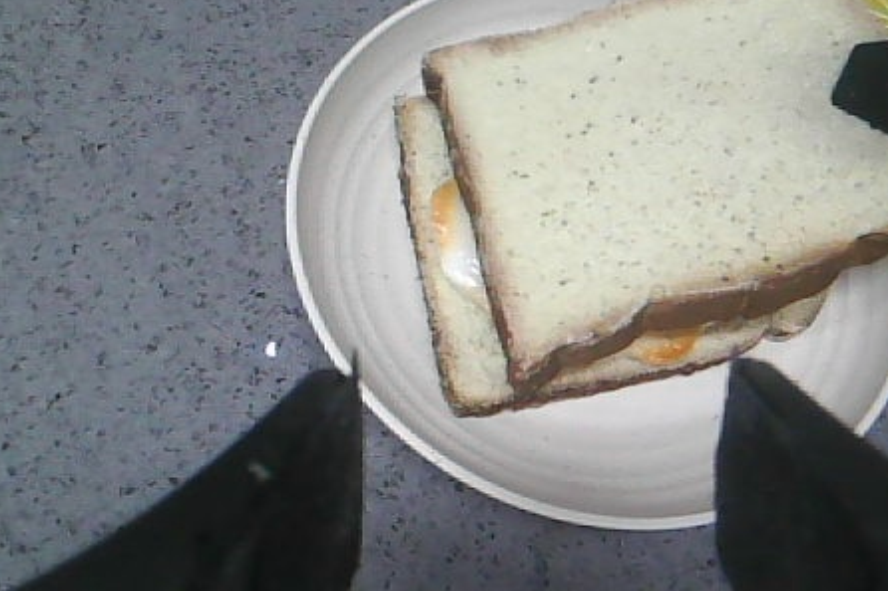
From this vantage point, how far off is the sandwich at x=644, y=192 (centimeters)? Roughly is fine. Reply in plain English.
That's 27 centimeters.
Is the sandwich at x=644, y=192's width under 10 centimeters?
nope
